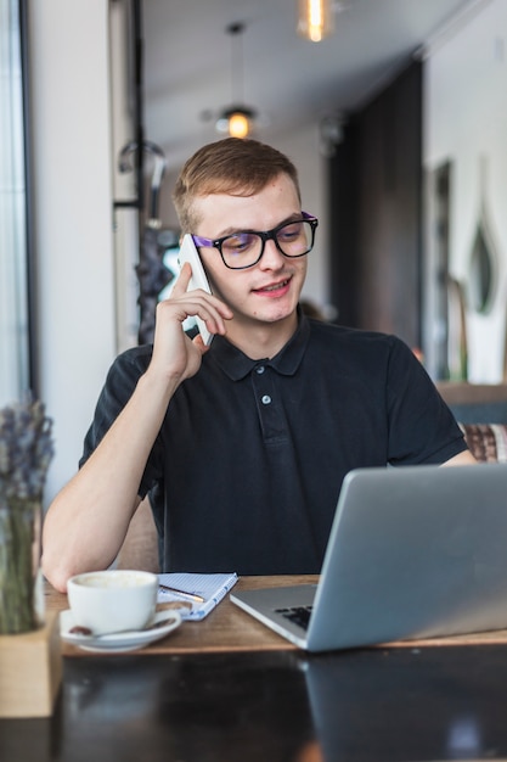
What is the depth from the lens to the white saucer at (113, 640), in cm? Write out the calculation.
Opposite edges: (60, 627), (180, 626)
Real span across the line of sight ≈ 13.3 cm
Apparent span = √((180 − 60)² + (627 − 626)²) = 120 px
Focal length ≈ 980 px
Distance from the camera = focal length × real span ÷ apparent span = 980 × 13.3 ÷ 120 = 108.6 cm
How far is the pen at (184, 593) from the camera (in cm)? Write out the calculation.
Opposite edges: (158, 587), (203, 600)
Real span across the line of sight ≈ 6.2 cm
Apparent span = √((203 − 158)² + (600 − 587)²) = 47 px
Distance from the camera = focal length × real span ÷ apparent span = 980 × 6.2 ÷ 47 = 129.3 cm
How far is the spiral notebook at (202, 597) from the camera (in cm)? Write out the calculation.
Opposite edges: (158, 580), (237, 580)
Real span across the line of sight ≈ 10.5 cm
Apparent span = 237 − 158 = 79 px
Distance from the camera = focal length × real span ÷ apparent span = 980 × 10.5 ÷ 79 = 130.3 cm
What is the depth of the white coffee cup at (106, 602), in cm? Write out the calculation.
Opposite edges: (69, 602), (156, 602)
Real span across the line of sight ≈ 9.7 cm
Apparent span = 156 − 69 = 87 px
Distance from the camera = focal length × real span ÷ apparent span = 980 × 9.7 ÷ 87 = 109.3 cm
